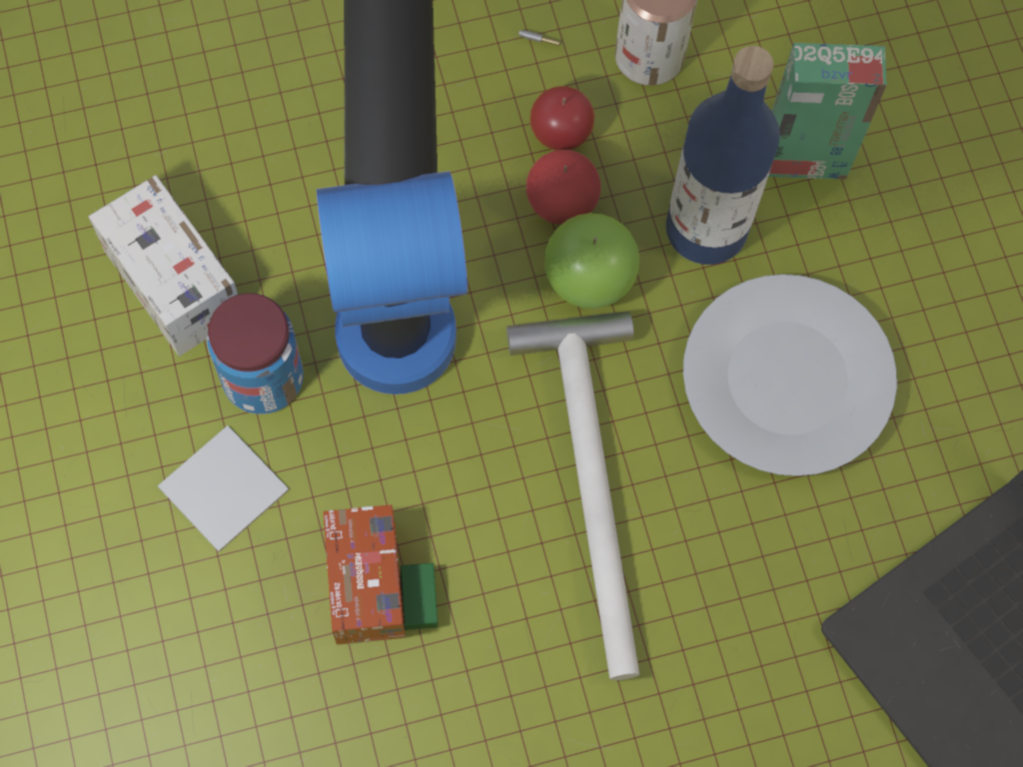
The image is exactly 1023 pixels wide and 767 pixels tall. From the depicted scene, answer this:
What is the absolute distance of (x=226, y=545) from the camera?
1.592 meters

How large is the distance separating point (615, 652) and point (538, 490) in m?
0.161

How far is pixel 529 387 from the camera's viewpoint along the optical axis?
5.400ft

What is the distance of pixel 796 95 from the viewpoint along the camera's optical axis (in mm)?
1572

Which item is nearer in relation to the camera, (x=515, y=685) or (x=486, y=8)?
(x=515, y=685)

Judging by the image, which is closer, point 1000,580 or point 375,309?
point 375,309

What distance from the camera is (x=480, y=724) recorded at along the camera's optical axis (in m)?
1.545

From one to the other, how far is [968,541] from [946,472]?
6.7 centimetres

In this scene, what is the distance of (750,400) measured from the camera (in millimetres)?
1642

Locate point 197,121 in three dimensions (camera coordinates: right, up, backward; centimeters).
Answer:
(-29.3, 24.4, -172.8)

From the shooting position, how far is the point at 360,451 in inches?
63.90

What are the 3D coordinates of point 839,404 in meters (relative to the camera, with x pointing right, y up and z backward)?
(0.291, -0.019, -1.642)

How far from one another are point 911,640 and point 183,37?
2.852ft

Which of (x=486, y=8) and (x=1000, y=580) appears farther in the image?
(x=486, y=8)

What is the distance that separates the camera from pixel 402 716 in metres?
1.546

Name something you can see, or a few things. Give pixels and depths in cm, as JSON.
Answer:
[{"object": "plate", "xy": [789, 375], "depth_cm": 165.1}, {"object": "box", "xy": [826, 108], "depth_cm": 159.2}]

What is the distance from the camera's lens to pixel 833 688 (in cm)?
156.1

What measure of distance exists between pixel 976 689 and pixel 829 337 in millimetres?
335
